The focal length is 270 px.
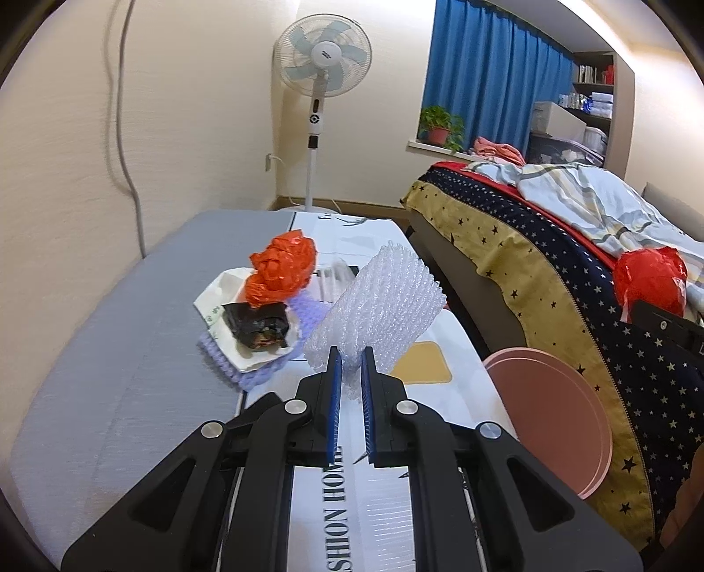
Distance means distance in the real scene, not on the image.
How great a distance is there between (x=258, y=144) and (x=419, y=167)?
0.963 m

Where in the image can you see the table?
(110,352)

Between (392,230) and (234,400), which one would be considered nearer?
(234,400)

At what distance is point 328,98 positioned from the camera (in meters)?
1.203

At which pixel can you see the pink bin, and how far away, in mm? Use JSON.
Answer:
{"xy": [550, 418], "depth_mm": 319}

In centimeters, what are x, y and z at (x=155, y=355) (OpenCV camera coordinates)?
(-19.9, 6.8, 21.4)

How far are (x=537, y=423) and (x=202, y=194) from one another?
0.843 m

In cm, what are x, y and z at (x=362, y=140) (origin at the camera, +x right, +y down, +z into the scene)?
(5.8, -82.6, 136.3)

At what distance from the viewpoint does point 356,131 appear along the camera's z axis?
1.330 m

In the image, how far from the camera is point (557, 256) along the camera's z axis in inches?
14.90

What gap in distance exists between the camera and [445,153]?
1.442m

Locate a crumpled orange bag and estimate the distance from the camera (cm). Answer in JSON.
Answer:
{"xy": [282, 269], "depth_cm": 27.2}

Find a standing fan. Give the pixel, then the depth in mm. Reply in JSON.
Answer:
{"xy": [321, 79], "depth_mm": 962}

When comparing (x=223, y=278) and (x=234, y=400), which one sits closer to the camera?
(x=234, y=400)

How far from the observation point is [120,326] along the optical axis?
0.229 meters

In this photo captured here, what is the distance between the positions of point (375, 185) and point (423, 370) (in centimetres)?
144.7

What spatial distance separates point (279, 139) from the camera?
4.316 ft

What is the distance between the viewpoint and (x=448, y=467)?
0.050 metres

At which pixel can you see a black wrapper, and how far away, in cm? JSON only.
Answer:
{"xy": [260, 326], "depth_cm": 22.9}

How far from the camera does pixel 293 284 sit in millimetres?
279

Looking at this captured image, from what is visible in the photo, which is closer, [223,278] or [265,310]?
[265,310]

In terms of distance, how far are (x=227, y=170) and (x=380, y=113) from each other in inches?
39.80
